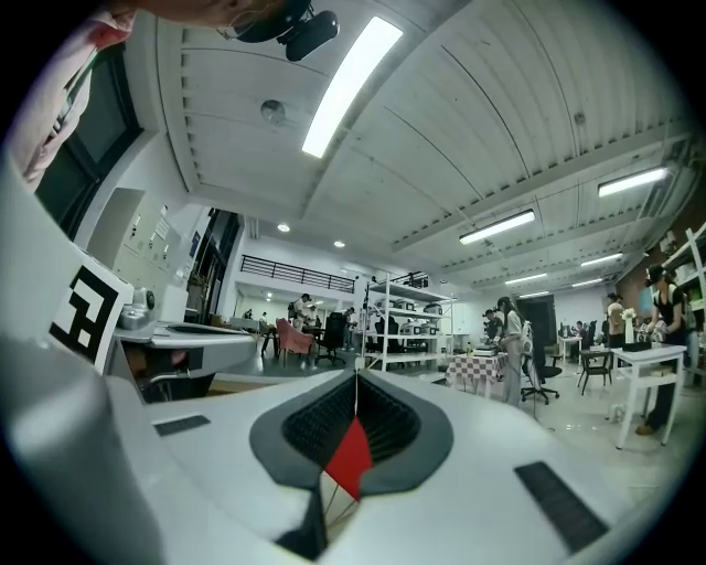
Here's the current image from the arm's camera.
- what's the gap in depth from point (225, 377) to point (439, 368)
Give it in feet. Round it. Spell it out.
- six feet
- From point (366, 211), how far is point (325, 156)? Give it in feet. Round it. Spell it out.
- four feet
- please estimate depth for point (366, 211)
Give it in feet. Round it. Spell it out.
- eight feet
- Okay, how far behind point (325, 156) does point (314, 265) sit? Give it in feet. Round it. Spell it out.
- sixteen feet
